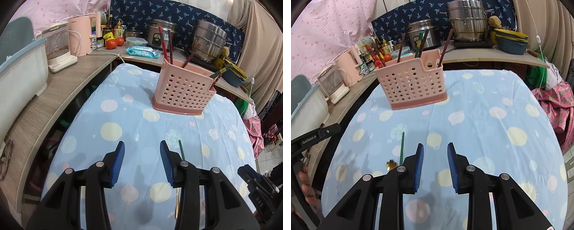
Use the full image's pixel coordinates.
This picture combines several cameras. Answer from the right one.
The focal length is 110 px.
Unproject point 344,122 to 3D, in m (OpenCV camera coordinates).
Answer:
(-0.380, 0.026, 0.388)

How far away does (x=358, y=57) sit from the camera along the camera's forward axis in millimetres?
546

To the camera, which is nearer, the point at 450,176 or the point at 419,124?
the point at 450,176

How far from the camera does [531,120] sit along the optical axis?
218mm

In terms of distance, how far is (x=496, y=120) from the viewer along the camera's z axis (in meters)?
0.247

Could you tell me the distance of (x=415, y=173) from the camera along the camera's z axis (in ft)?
0.244

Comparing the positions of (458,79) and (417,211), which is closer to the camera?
(417,211)

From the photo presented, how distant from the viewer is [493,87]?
13.53 inches

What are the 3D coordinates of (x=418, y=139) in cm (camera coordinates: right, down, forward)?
(-3.2, 5.6, 26.1)

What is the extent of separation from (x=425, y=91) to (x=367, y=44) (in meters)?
1.090

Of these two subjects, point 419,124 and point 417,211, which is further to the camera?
point 419,124

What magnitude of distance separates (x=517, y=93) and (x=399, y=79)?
1.216 feet

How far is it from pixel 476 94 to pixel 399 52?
266 mm

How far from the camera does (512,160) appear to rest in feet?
0.564

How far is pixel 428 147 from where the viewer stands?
24.0cm

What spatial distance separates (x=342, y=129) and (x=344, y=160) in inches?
6.92

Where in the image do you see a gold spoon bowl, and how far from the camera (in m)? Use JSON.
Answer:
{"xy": [391, 164], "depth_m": 0.219}

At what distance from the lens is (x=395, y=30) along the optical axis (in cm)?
92.7

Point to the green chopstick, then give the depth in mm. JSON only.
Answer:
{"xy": [402, 148], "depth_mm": 251}
